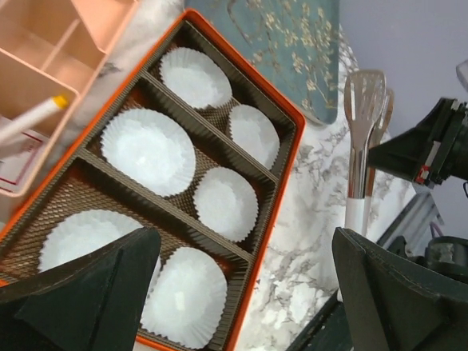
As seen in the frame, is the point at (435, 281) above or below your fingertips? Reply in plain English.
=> In the frame, the point at (435, 281) is below the fingertips.
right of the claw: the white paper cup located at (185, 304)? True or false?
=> False
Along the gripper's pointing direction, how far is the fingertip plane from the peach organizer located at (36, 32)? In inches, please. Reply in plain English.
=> To be level with the peach organizer located at (36, 32), the gripper must still advance 7.7 in.
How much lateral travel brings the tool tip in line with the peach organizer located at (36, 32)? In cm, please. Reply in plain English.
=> To be in line with the peach organizer located at (36, 32), the fingertips should slide 18.2 cm left.
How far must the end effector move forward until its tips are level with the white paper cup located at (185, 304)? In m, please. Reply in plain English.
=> The along-axis distance from the fingertips to the white paper cup located at (185, 304) works out to 0.036 m.
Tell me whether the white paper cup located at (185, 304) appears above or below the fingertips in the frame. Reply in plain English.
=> In the frame, the white paper cup located at (185, 304) is below the fingertips.
